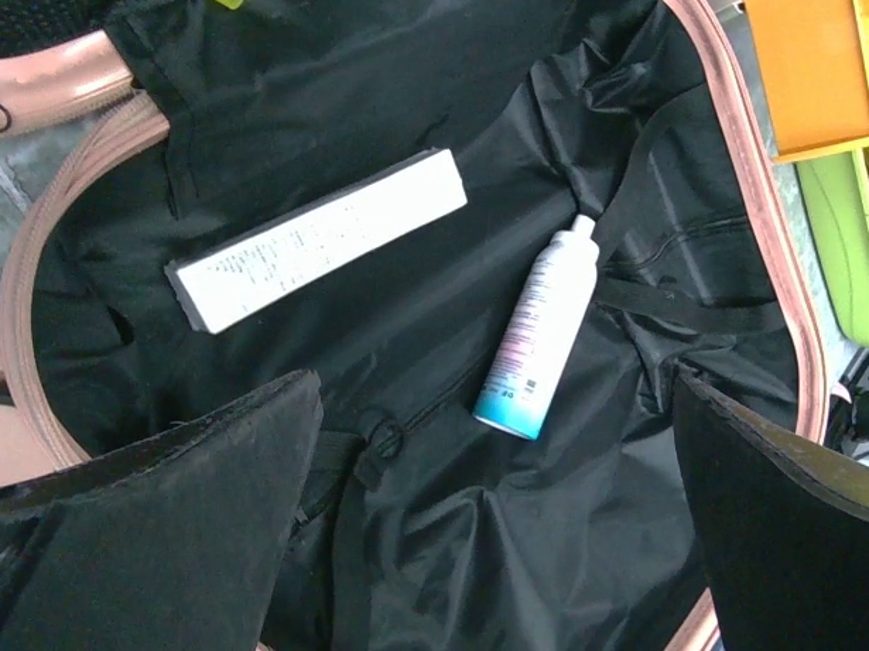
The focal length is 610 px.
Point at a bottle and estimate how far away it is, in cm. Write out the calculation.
Position in the image: (558, 287)
Endpoints: (503, 430), (585, 217)
Apparent size = √((585 - 503)² + (430 - 217)²) = 228 px
Actual size ≈ 15.8 cm
Distance from the camera = focal length × actual size / apparent size = 610 × 15.8 / 228 = 42.3 cm
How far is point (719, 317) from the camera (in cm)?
48.4
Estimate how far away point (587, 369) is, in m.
0.447
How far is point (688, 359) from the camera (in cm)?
51.3
